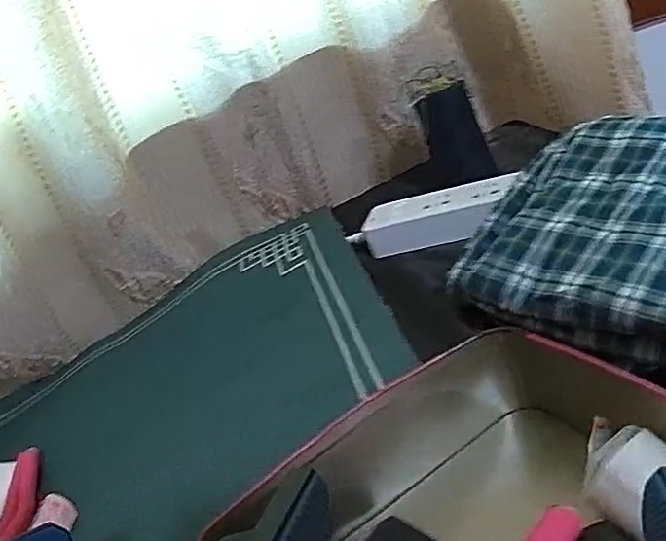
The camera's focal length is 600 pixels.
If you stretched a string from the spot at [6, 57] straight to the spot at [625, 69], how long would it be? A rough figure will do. 57 centimeters
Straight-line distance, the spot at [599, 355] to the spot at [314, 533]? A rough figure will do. 22 centimeters
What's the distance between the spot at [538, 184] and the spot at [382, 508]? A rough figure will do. 23 centimeters
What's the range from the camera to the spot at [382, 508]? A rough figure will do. 27 centimeters
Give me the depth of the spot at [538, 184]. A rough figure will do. 37 centimeters
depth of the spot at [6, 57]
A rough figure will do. 47 centimeters
